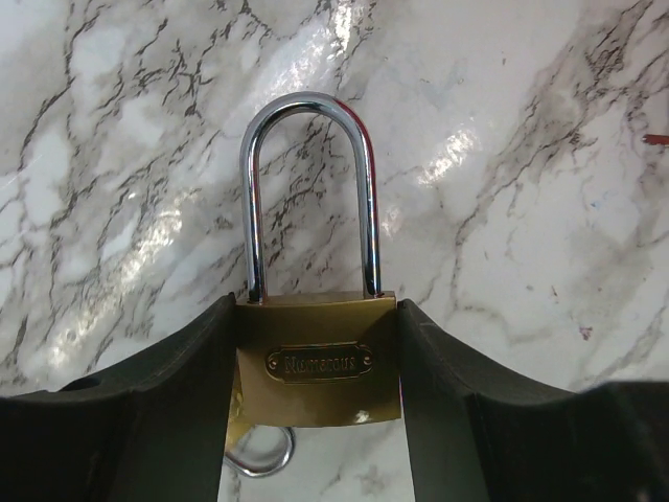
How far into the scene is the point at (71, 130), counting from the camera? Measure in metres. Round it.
Estimated at 0.14 m.
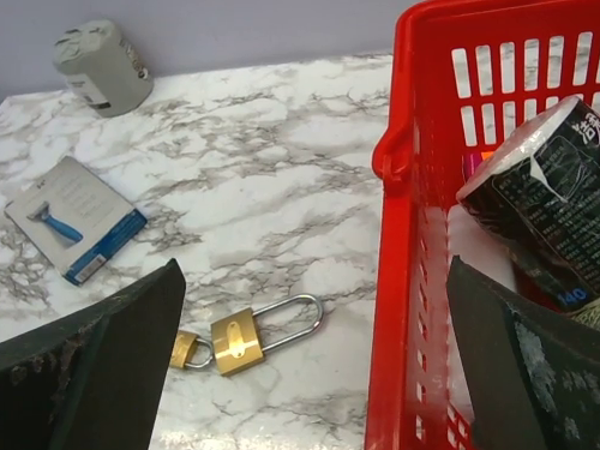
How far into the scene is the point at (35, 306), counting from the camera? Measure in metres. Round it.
Estimated at 0.60 m.
